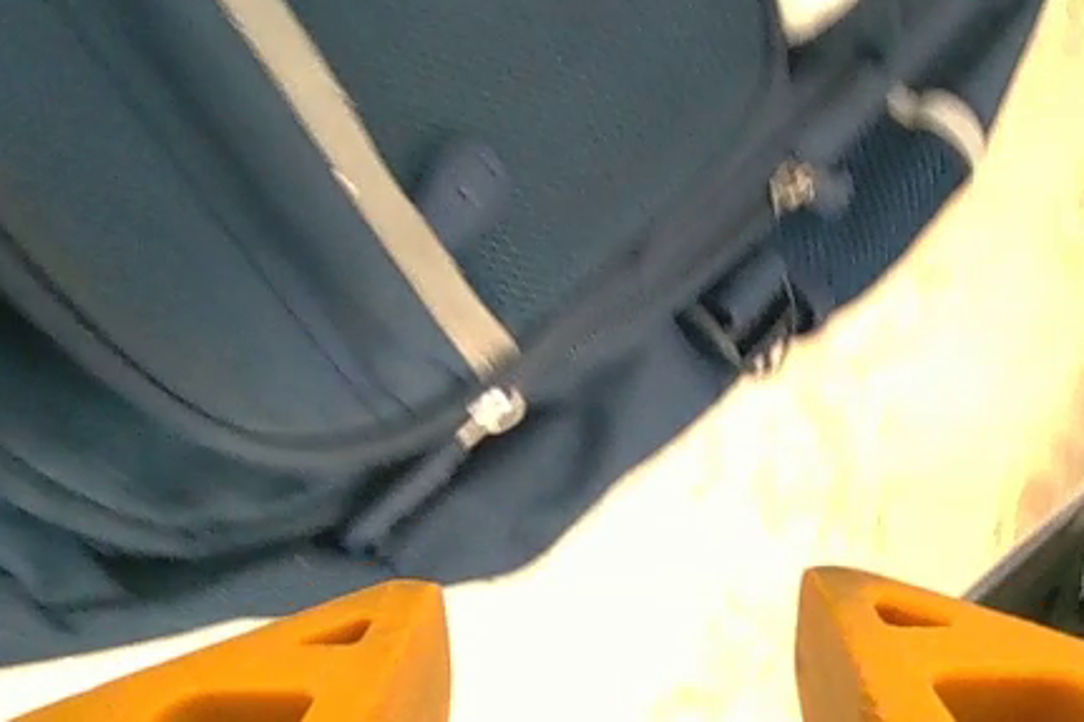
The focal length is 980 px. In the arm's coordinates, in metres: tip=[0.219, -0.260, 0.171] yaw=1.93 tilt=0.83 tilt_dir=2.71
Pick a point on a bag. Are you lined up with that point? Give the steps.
Bag: at (318, 38)
Going straight down, the gripper lands at: (288, 497)
Gap right in the image ≈ -0.004 m
Gap up in the image ≈ 0.075 m
Image right, in the arm's axes = (cos(yaw), sin(yaw)) = (cos(1.93), sin(1.93)) = (-0.352, 0.936)
Image up, in the arm's axes = (-sin(yaw), cos(yaw)) = (-0.936, -0.352)
Move = gap right × image right + gap up × image up = -0.004 × (-0.352, 0.936) + 0.075 × (-0.936, -0.352) = (-0.069, -0.030) m
Target = tip + move = (0.219, -0.260) + (-0.069, -0.030) = (0.150, -0.290) m
Distance to move = √((-0.069)² + (-0.030)²) = 0.075 m
Lined up (within 0.02 m)? 0.075 ≥ 0.02, so no
